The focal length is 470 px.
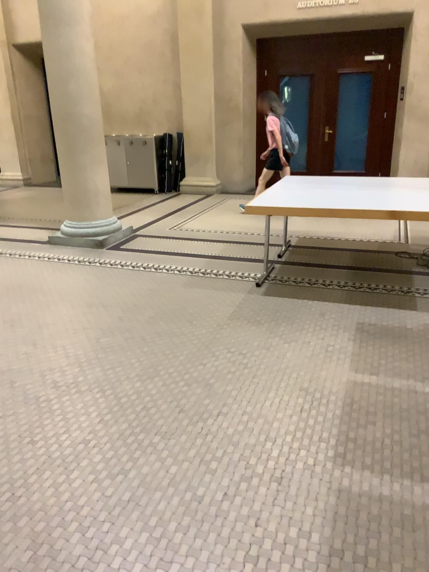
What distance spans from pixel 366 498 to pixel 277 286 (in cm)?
235

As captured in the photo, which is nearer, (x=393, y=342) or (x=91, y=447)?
(x=91, y=447)

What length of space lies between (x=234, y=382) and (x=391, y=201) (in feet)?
6.72

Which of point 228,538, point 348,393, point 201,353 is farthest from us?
point 201,353

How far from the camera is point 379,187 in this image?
4.18 meters

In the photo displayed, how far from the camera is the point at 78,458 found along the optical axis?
6.98 ft

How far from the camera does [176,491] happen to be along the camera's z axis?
192 centimetres

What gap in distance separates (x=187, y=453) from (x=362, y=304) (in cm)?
208

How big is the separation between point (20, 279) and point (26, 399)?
6.88ft

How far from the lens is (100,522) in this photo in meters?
1.79

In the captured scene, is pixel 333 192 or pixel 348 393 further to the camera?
pixel 333 192

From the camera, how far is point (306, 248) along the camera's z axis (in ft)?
16.1

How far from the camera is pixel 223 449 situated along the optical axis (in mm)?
2156

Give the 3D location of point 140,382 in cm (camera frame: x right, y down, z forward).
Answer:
(-42, 59, 272)

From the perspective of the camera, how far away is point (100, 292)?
13.3 feet

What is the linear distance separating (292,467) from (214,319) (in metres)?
1.58

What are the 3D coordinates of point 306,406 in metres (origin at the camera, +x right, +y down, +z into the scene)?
(0.48, 0.66, 2.45)

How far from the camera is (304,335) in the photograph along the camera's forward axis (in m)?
3.22

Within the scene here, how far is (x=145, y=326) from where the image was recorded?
134 inches

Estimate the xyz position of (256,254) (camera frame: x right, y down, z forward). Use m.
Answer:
(0.45, -0.26, 4.88)

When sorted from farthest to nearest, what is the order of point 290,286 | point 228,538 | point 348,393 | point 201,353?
point 290,286
point 201,353
point 348,393
point 228,538

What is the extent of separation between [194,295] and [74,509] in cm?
228

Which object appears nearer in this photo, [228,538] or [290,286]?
[228,538]
